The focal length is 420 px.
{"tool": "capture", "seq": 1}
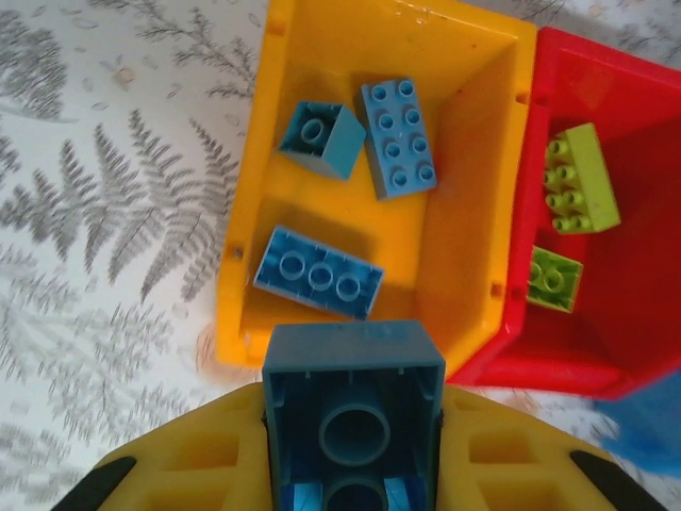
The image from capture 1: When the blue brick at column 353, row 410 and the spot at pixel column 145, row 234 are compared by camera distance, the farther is the spot at pixel column 145, row 234.
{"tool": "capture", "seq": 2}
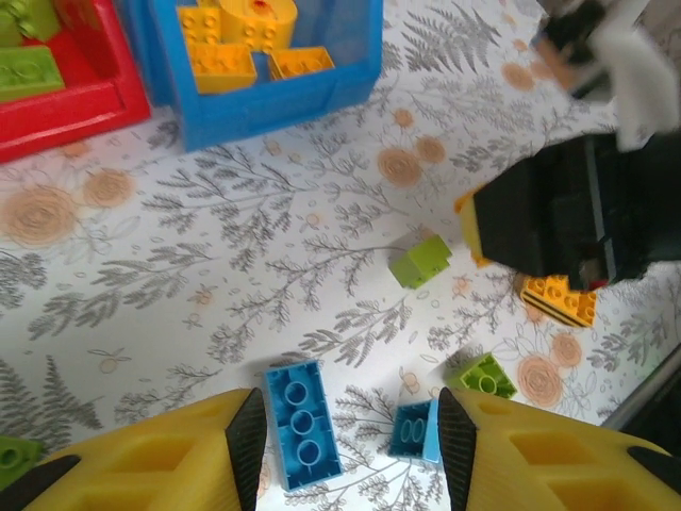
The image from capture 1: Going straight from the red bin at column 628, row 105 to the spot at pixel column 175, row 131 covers 250 millimeters.
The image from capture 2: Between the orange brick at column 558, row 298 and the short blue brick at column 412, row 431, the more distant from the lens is the orange brick.
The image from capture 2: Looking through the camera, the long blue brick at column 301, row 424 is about 234 millimeters away.
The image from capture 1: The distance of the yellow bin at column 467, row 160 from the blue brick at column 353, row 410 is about 165 millimeters.
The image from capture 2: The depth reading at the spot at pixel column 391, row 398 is 272 millimeters.
